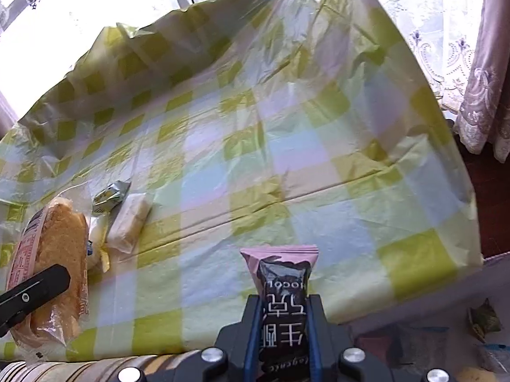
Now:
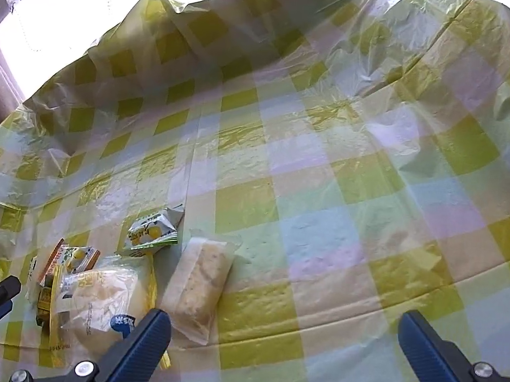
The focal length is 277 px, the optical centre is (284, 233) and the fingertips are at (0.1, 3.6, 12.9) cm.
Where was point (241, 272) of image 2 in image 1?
[155, 211]
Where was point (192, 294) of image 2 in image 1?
[124, 225]
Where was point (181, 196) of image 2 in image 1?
[130, 173]
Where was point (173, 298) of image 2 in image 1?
[114, 229]
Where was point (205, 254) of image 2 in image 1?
[134, 202]
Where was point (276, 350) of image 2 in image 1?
[166, 252]
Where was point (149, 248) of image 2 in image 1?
[105, 204]
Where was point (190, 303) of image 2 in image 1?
[122, 230]
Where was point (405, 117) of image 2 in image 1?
[285, 93]
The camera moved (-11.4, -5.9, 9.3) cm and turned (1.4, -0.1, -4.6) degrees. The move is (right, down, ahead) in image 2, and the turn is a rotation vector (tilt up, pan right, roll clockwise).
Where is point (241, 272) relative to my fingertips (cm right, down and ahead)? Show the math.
Same point in image 1: (155, 211)
Lens distortion: too large to triangulate
Estimated depth ≈ 20.4 cm
Right of the camera ≈ -3.3 cm
Down from the camera ≈ 3.0 cm
From the fingertips = (right, down, depth) - fingertips = (-3.3, 3.0, 20.4) - (0.1, 3.6, 12.9) = (-3.4, -0.6, 7.5) cm
Is that point where the fingertips would close? no
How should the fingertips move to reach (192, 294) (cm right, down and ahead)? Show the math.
Same point in image 1: (124, 225)
Lens distortion: too large to triangulate
Estimated depth ≈ 18.2 cm
Right of the camera ≈ -6.4 cm
Down from the camera ≈ 4.3 cm
From the fingertips = (right, down, depth) - fingertips = (-6.4, 4.3, 18.2) - (0.1, 3.6, 12.9) = (-6.5, 0.7, 5.3) cm
Is that point where the fingertips would close? no
